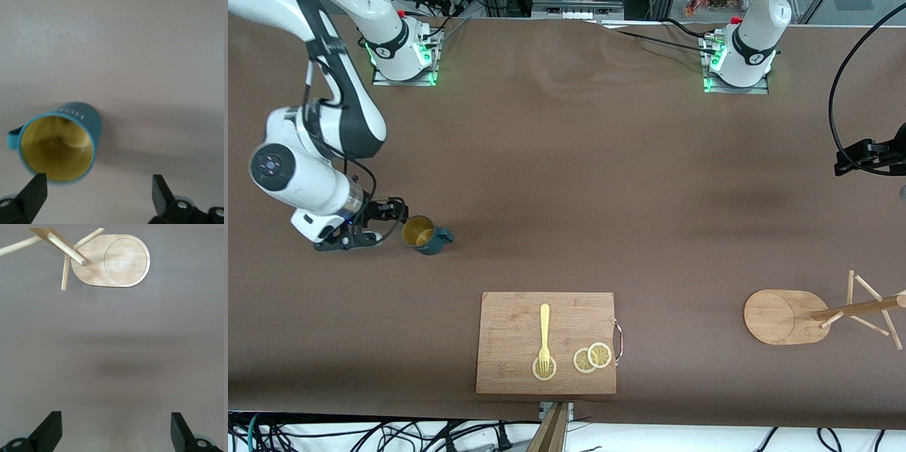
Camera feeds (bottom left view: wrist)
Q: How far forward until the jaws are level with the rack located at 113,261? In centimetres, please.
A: 35.8 centimetres.
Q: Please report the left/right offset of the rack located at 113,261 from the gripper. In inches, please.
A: Left: 1.3 inches.
